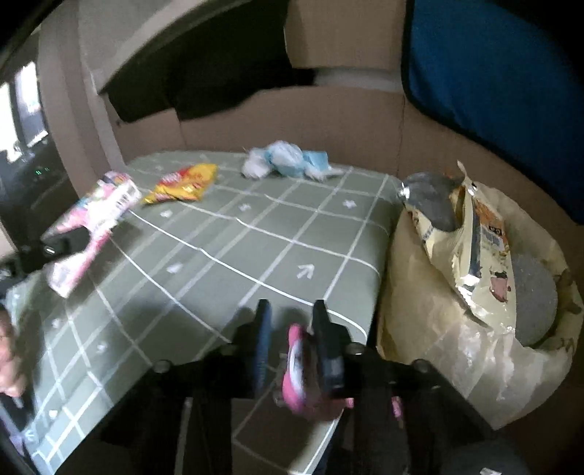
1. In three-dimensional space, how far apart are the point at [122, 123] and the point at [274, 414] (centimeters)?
85.9
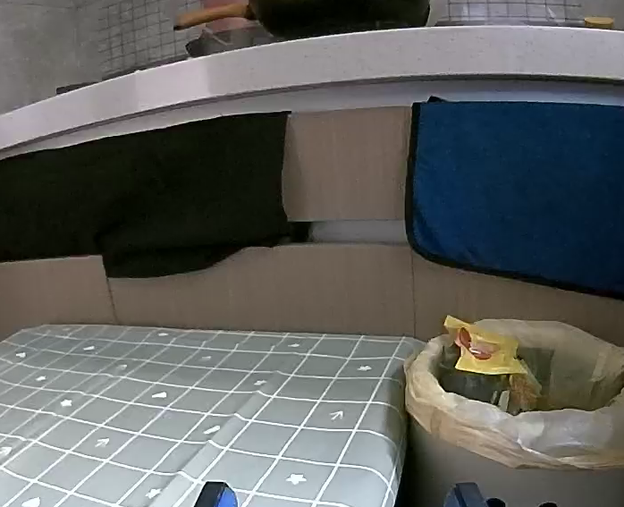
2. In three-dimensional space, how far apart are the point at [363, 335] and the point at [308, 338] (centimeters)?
6.7
